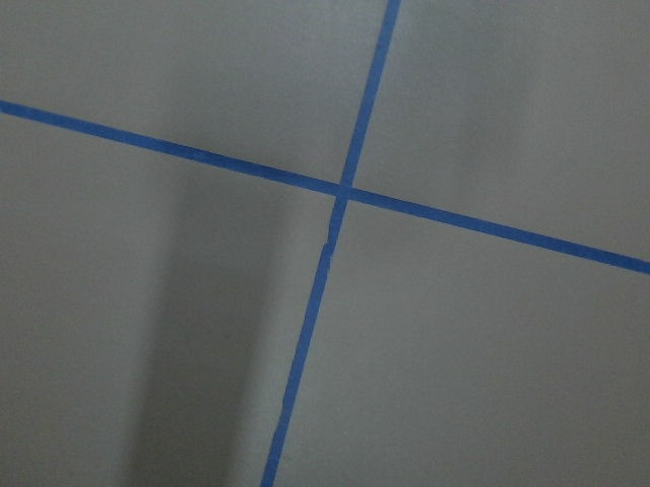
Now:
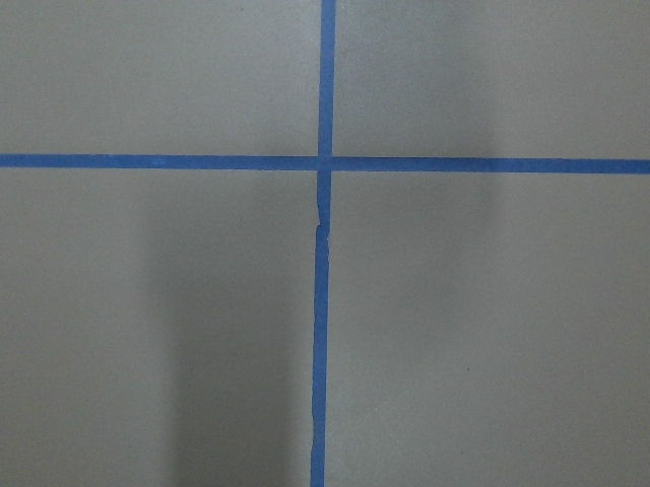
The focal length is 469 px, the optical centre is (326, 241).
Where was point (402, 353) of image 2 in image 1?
[371, 368]
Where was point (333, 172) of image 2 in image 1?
[349, 201]
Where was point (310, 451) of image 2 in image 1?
[273, 432]
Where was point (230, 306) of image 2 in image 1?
[233, 295]
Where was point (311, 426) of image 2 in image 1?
[279, 411]
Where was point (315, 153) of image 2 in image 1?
[338, 181]
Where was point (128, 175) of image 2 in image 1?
[169, 160]
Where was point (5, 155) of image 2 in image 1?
[61, 115]
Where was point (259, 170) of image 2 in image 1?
[285, 184]
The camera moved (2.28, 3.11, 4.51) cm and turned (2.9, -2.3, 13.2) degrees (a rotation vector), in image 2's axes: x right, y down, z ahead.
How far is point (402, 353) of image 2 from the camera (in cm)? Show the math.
Match in image 1: (371, 368)
Lens distortion: small
With the camera's turn undone = (371, 368) rotated by (-2.9, 2.3, -13.2) degrees = (422, 378)
Parallax in y = 378 - 353 = 25 px
Pixels from centre = 378 - 241 = 137 px
Depth = (focal length * move down - pixels from centre * move ahead) / parallax = (469 * 3.11 - 137 * 4.51) / 25 = (1458.59 - 617.87) / 25 = 840.72 / 25 = 33.6 cm
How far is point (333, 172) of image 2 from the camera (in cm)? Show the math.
Match in image 1: (349, 201)
Lens distortion: small
With the camera's turn undone = (349, 201) rotated by (-2.9, 2.3, -13.2) degrees = (361, 218)
Parallax in y = 218 - 172 = 46 px
Pixels from centre = 218 - 241 = -23 px
Depth = (focal length * move down - pixels from centre * move ahead) / parallax = (469 * 3.11 - (-23) * 4.51) / 46 = (1458.59 - (-103.73)) / 46 = 1562.32 / 46 = 34.0 cm
